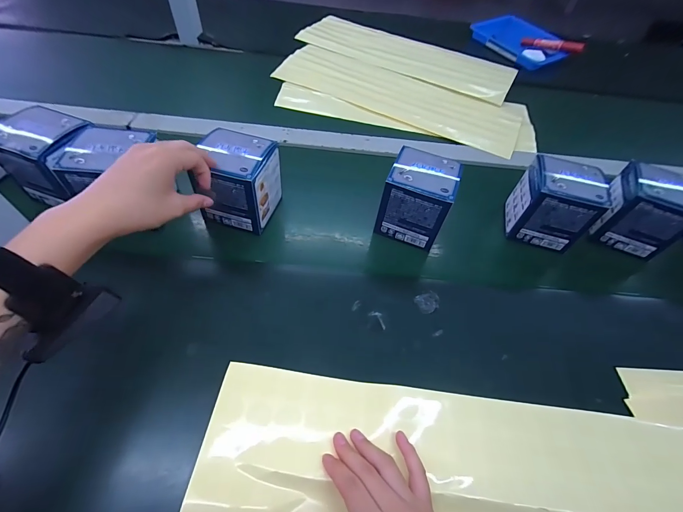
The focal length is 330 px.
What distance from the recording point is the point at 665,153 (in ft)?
1.873

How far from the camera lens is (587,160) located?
0.624 m

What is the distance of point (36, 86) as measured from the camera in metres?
0.698

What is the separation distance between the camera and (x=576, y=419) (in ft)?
1.020

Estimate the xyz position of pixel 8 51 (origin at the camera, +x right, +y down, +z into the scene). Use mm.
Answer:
(-741, -454, 730)

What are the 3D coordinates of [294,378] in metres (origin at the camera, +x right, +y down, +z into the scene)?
(-0.046, 0.121, 0.325)

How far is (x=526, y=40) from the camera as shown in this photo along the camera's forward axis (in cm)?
83.9

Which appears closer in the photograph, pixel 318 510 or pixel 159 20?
pixel 318 510

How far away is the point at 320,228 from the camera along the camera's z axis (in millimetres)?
589

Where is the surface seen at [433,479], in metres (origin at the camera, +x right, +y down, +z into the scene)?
(0.077, 0.187, 0.274)

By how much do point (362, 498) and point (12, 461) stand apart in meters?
0.331

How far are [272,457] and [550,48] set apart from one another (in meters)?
1.029

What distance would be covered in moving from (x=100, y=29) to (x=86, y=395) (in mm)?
1040

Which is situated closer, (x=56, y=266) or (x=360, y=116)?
(x=56, y=266)

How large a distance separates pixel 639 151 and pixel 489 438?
611 millimetres

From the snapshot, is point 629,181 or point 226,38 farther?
point 226,38

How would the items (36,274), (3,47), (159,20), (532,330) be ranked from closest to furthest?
(36,274) < (532,330) < (3,47) < (159,20)

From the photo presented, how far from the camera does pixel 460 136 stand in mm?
595

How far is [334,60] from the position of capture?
2.388ft

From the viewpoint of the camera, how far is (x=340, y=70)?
27.84 inches

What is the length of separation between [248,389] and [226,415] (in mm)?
28

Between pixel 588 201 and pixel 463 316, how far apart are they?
0.252 m

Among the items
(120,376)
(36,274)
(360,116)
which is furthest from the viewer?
(360,116)
